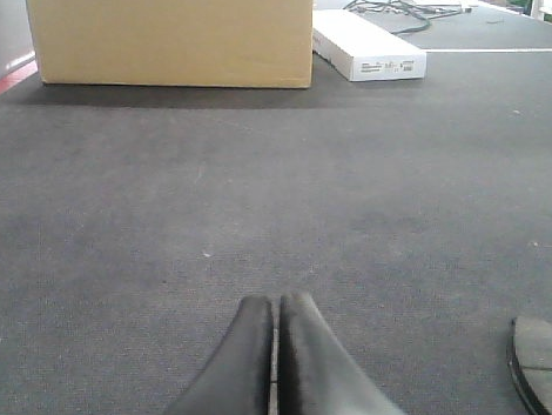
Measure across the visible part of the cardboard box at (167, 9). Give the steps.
True span ≈ 44.9 cm
Opposite edges: (28, 9), (311, 9)
Span in the image = 311 - 28 = 283 px
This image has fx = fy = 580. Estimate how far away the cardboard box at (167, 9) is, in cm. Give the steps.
Depth = focal length × true span / span in the image = 580 × 44.9 / 283 = 92.0 cm
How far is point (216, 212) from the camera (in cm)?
55.0
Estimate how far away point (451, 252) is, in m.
0.483
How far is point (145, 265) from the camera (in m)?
0.463
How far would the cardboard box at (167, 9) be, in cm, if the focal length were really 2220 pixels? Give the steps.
Depth = focal length × true span / span in the image = 2220 × 44.9 / 283 = 352.2 cm
